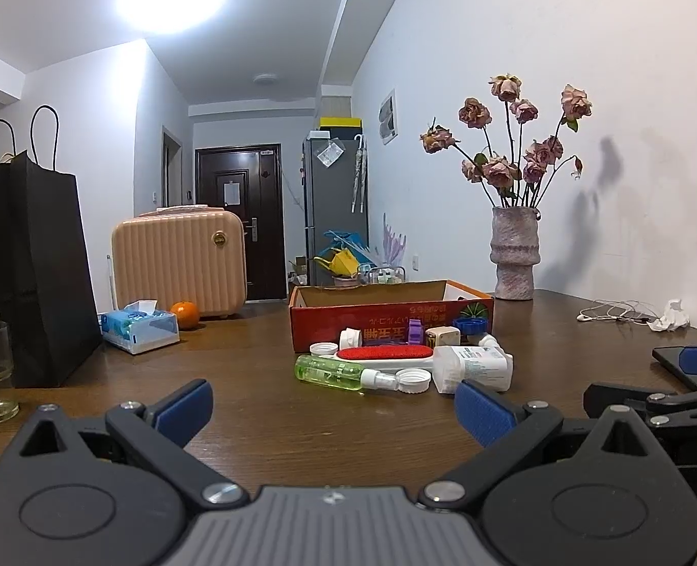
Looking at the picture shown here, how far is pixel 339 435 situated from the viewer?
0.33m

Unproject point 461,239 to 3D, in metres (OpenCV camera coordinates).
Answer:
(0.516, -0.197, 1.678)

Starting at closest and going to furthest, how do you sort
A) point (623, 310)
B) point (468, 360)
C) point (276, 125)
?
point (468, 360)
point (623, 310)
point (276, 125)

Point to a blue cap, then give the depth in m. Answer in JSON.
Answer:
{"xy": [471, 326], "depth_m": 0.527}

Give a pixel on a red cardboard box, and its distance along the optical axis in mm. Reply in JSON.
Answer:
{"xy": [390, 313], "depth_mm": 571}

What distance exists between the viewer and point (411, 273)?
2.38 m

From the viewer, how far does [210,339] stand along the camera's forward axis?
2.121ft

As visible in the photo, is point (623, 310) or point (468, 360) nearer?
point (468, 360)

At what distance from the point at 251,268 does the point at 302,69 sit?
8.674ft

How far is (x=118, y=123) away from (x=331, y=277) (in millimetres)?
2312

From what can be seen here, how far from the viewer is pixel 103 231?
2563 mm

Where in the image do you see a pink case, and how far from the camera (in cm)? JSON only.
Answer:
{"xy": [179, 259], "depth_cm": 75.8}

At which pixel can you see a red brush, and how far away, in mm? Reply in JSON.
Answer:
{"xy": [384, 353], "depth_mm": 463}

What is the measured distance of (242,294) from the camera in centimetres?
80.8

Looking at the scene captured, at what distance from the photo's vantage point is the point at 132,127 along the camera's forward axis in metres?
2.51

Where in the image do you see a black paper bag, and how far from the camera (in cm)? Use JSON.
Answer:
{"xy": [39, 274], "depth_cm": 38.2}

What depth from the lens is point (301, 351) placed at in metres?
0.57

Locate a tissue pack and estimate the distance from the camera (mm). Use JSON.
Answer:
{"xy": [139, 326], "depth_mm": 554}

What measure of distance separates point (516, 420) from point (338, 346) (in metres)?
0.46

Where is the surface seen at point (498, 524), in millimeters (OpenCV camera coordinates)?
(24, 38, 48)

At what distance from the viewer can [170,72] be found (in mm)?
3211

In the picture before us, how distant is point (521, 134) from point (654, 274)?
0.66 meters

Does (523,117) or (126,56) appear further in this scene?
(126,56)
